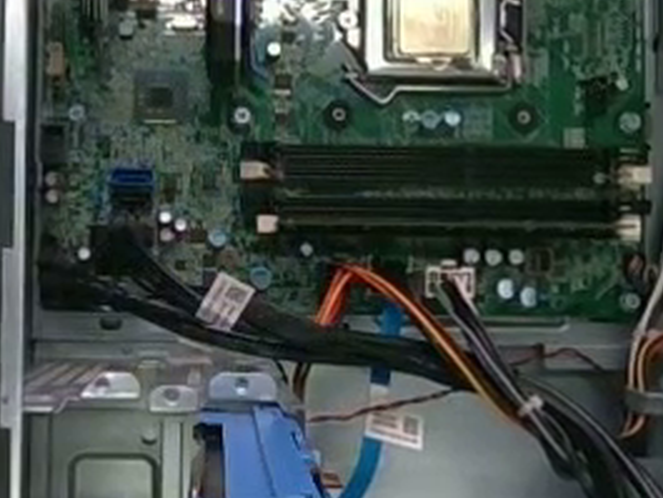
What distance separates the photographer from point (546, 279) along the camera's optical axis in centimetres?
41.2

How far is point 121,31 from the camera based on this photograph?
0.393m

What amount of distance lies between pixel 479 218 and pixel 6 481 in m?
0.227

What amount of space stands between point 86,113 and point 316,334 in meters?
0.136

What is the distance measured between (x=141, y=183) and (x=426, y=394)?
5.39 inches

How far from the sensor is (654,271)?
0.416 metres

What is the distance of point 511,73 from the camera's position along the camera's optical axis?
412 millimetres

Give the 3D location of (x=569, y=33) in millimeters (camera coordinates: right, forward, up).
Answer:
(96, 419, 88)

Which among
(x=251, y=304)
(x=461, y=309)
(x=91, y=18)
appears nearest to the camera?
(x=251, y=304)

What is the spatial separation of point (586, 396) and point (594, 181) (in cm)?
8.9

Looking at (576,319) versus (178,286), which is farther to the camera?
(576,319)

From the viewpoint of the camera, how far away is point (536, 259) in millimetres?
406

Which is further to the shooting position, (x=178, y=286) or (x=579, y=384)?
(x=579, y=384)

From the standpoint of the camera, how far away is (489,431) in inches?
16.81

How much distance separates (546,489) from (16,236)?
0.896 feet

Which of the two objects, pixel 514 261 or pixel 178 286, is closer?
pixel 178 286

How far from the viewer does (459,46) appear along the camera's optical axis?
0.408 m

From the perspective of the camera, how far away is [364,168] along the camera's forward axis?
1.310 ft

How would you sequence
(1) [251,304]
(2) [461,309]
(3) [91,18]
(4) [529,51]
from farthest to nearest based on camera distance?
(4) [529,51] > (3) [91,18] > (2) [461,309] > (1) [251,304]

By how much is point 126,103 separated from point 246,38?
5.5 cm

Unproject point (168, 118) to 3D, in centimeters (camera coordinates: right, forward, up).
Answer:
(-6.5, 39.5, 5.2)

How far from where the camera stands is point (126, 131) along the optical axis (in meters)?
0.393

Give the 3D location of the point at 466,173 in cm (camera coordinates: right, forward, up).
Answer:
(5.3, 40.4, 3.0)
